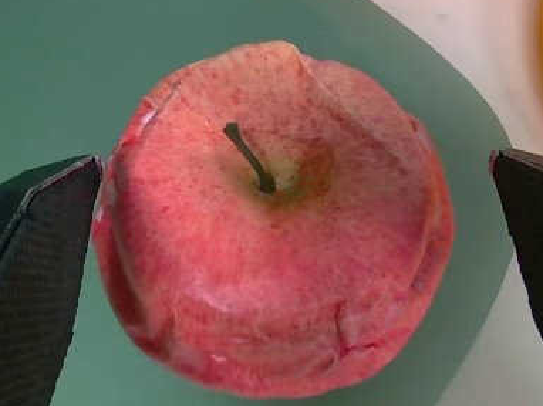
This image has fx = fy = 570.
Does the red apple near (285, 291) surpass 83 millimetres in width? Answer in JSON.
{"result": false}
